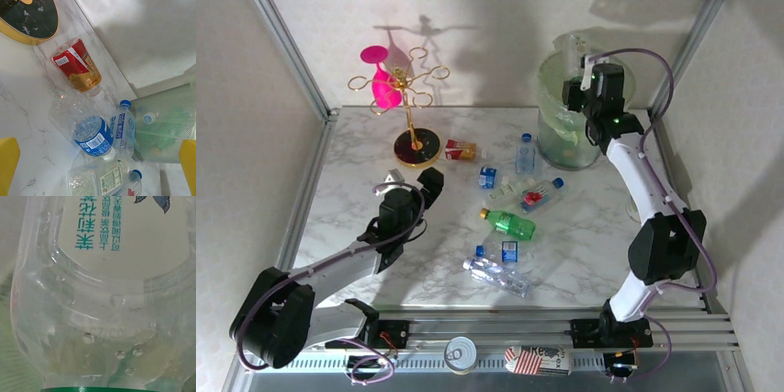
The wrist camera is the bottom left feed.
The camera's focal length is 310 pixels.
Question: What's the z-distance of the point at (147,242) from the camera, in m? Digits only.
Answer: 0.092

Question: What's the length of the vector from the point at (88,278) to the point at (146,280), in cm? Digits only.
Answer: 1.7

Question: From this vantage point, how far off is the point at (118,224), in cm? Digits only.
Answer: 9.3

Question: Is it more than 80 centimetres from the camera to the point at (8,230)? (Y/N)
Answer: N

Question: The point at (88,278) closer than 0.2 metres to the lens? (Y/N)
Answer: Y

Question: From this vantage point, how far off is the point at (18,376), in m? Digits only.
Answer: 0.199

